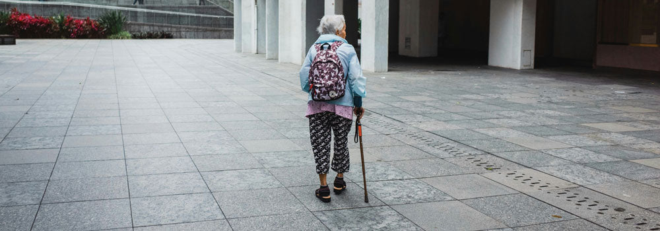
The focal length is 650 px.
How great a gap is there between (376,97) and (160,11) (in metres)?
33.6

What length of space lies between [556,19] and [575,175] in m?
19.3

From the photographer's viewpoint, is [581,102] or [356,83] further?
[581,102]

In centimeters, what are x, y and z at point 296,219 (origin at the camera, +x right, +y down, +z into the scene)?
(-25, 75, 466)

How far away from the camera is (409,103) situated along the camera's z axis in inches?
435

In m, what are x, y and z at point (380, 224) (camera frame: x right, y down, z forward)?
(0.36, 0.78, 4.58)

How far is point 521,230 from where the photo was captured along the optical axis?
14.6ft

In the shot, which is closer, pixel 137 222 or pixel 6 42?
pixel 137 222

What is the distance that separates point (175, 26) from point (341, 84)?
3956 cm

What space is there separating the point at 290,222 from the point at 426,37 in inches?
829

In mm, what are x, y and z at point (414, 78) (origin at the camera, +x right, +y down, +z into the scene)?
(2072, -918, 15891)

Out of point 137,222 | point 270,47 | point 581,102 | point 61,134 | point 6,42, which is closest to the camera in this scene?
point 137,222

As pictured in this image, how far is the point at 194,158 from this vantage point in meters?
6.65

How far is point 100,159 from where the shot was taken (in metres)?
6.53

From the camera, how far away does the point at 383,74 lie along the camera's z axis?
17.1 m

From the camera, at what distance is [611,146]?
7320 millimetres

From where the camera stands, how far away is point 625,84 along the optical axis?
14.5m

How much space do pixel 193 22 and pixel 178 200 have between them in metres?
39.5

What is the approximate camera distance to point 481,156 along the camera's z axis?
269 inches

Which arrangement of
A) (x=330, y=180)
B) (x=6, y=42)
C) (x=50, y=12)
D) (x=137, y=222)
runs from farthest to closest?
(x=50, y=12)
(x=6, y=42)
(x=330, y=180)
(x=137, y=222)

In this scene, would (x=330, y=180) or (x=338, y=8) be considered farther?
(x=338, y=8)

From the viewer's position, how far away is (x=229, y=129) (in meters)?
8.42

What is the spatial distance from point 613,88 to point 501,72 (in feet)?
14.0
